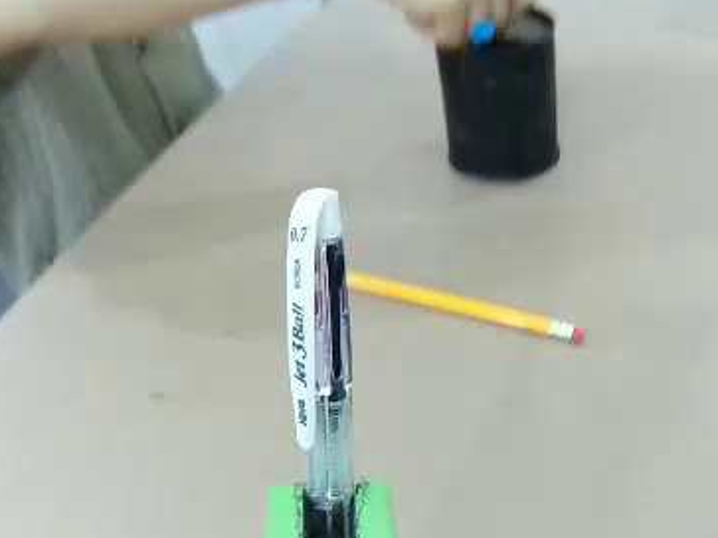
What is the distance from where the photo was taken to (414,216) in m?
0.460

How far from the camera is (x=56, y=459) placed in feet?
1.172

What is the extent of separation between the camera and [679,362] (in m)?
0.336

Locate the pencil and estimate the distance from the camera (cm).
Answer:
(465, 307), 38.6 cm

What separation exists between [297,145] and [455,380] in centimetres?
27.0

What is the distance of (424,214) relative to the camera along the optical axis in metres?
0.461

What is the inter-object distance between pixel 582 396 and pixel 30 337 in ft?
1.130

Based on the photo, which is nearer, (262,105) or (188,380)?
(188,380)

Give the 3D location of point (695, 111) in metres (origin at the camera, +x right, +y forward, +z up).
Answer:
(0.261, 0.508, 0.126)

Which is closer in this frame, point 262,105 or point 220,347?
point 220,347

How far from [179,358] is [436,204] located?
191mm

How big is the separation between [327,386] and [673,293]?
1.010 feet

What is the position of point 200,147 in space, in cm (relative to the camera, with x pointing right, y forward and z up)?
(-13.1, 58.7, 10.4)

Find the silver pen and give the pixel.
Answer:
(315,319)

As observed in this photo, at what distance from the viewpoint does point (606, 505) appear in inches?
11.23

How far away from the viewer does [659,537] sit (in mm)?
269

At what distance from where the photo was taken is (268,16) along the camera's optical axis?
2.212m

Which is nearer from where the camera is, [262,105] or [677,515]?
[677,515]

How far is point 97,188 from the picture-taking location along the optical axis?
689 millimetres
